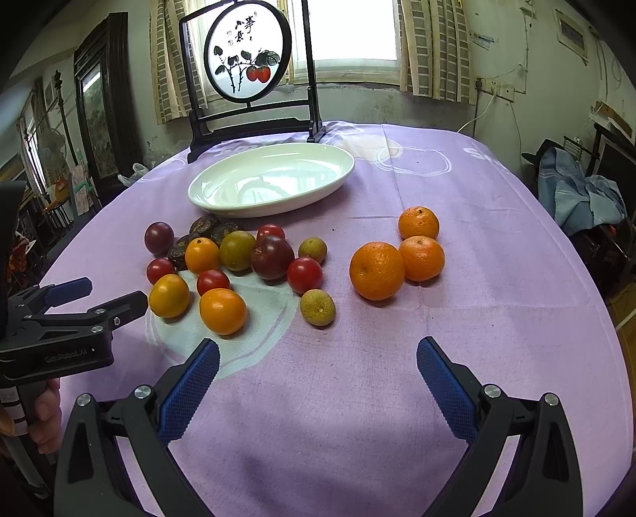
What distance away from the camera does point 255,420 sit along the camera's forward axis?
131mm

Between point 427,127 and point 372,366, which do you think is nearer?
point 372,366

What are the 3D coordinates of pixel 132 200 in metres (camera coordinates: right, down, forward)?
(-0.409, -0.155, 0.404)

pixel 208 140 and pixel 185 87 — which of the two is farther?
pixel 185 87

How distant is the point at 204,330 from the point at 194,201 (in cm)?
18.2

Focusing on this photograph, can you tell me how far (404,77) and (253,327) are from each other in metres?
1.075

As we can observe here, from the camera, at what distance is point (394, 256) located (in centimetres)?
17.5

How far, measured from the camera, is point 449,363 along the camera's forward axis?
0.083m

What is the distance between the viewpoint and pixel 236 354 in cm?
16.7

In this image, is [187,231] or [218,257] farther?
[187,231]

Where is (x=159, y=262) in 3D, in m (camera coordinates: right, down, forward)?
(-0.165, -0.009, 0.215)

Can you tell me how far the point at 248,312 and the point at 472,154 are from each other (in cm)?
53.7

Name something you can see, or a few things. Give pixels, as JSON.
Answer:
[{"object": "round painted panel", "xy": [247, 52]}, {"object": "empty white oval plate", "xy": [223, 204]}]

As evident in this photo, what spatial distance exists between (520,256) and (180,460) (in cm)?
36.1

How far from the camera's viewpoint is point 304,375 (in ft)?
0.503

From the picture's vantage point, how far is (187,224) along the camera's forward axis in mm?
307

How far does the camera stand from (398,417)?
12.5 cm

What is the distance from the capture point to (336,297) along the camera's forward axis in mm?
199
